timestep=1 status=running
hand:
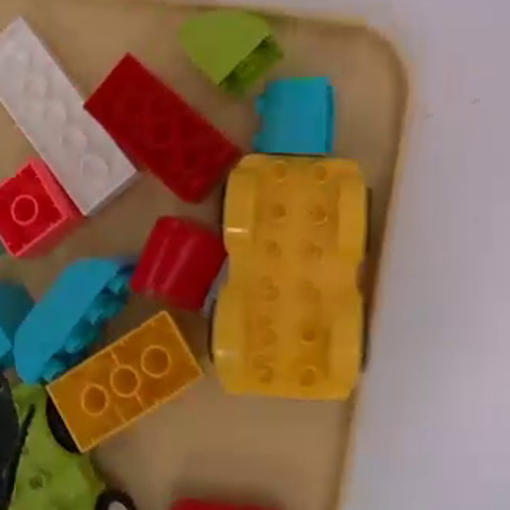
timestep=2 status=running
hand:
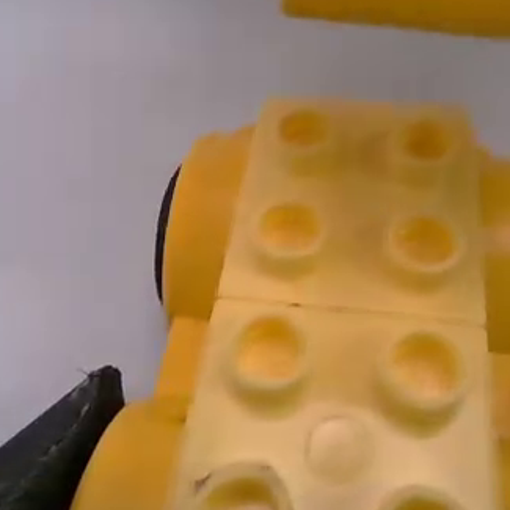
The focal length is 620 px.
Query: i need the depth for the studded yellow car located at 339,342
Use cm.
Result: 6.6cm
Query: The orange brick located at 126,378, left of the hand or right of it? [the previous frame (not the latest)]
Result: Left
